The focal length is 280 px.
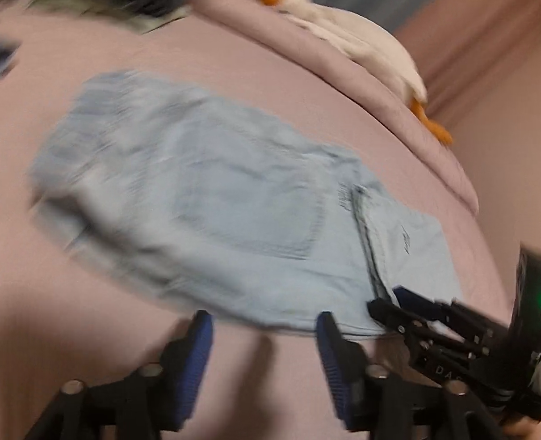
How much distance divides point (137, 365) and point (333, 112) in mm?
480

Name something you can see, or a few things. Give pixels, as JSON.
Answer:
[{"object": "pants", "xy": [222, 217]}]

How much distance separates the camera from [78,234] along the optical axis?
0.12 m

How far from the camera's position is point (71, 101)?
165mm

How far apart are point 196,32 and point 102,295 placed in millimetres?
450

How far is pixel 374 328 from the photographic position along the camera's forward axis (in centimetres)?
19.8

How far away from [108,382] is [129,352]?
18 mm

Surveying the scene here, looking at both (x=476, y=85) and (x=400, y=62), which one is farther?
(x=476, y=85)

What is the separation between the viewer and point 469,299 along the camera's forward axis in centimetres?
39.0

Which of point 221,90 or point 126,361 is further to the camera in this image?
point 221,90

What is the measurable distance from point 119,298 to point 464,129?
5.830 ft

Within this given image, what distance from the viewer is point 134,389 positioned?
61mm

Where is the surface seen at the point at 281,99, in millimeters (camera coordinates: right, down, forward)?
(16, -176, 373)

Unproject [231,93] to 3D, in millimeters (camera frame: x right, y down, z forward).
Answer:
(-45, -152, 303)

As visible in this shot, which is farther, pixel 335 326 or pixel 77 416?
pixel 335 326

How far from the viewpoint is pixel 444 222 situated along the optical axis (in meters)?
0.52

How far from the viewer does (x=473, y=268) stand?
0.50 metres

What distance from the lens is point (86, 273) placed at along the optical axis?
0.374ft
